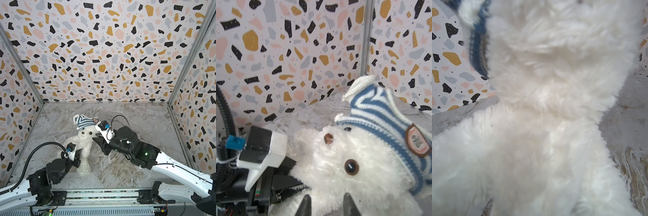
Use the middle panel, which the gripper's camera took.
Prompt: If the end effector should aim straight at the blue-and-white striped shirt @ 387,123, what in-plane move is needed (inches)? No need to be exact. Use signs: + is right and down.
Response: [3, 0]

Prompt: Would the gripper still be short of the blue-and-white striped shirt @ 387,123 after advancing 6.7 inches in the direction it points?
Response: no

